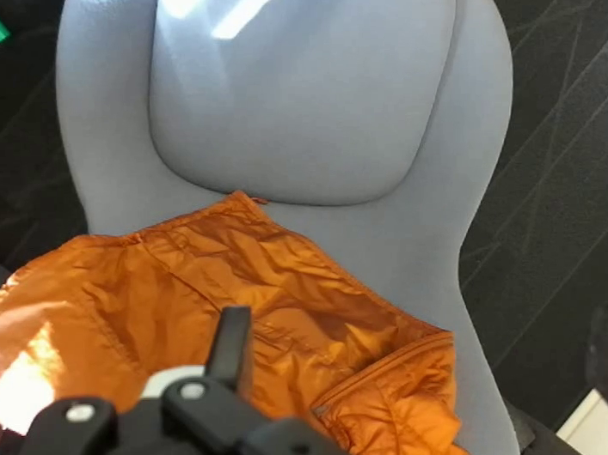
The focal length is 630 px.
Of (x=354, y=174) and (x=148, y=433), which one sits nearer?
(x=148, y=433)

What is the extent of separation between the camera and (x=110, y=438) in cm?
10.3

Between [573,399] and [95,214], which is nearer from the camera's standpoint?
[95,214]

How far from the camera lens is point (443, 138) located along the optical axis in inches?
42.03

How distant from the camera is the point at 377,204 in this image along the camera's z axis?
110.1 centimetres

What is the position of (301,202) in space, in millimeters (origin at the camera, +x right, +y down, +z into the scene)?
(-4, -42, 1058)

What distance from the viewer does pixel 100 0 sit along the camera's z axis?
0.82m

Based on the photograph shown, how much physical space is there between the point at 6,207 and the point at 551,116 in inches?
49.45

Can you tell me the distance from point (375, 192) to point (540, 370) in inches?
39.34

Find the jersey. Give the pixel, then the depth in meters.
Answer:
(267, 281), 0.895 meters

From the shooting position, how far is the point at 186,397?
0.11 meters

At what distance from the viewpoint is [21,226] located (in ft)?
4.30

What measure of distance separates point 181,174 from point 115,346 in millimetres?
361

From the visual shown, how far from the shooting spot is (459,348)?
88.6 centimetres

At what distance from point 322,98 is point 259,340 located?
358mm

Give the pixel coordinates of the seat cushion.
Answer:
(303, 100)

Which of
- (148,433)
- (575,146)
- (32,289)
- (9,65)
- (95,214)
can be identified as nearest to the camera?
(148,433)

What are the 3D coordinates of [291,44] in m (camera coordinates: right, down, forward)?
(-0.016, -0.246, 0.857)

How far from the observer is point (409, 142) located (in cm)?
100.2
